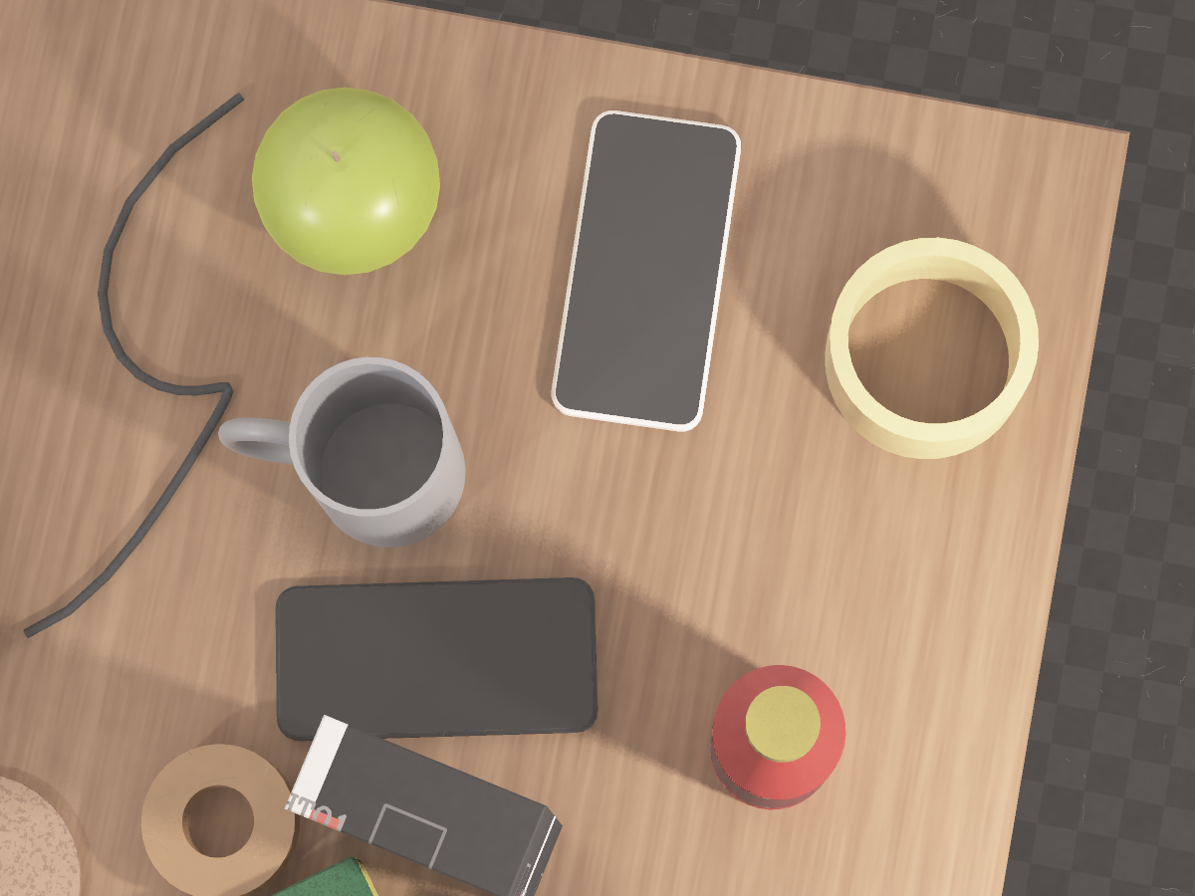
From where the picture was taken, the mug located at (366, 450) is about 142 cm away.
From where the picture was taken, the point at (594, 317) is about 142 cm away.
From where the picture was taken, the point at (50, 528) is about 142 cm away.
From where the picture was taken, the point at (354, 420) is about 142 cm away.
From where the picture was taken, the phone located at (646, 271) is about 142 cm away.
